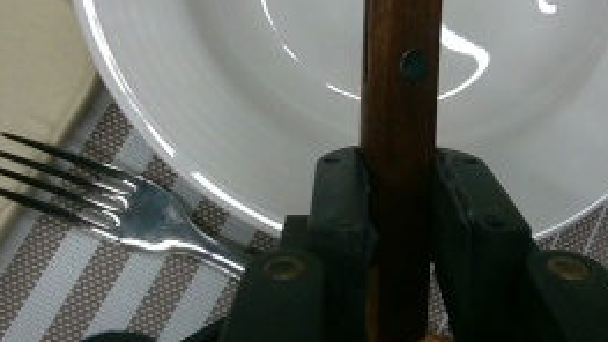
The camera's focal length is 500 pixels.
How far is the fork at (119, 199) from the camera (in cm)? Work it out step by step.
Real size: about 2.4 cm
Opposite edges: (104, 237), (130, 173)
Apparent size = sqrt((130 - 104)^2 + (237 - 173)^2) = 69 px
Depth = focal length * real size / apparent size = 500 * 2.4 / 69 = 17.4 cm
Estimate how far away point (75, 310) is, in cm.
17.0
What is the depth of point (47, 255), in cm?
17.1
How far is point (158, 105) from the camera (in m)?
0.148
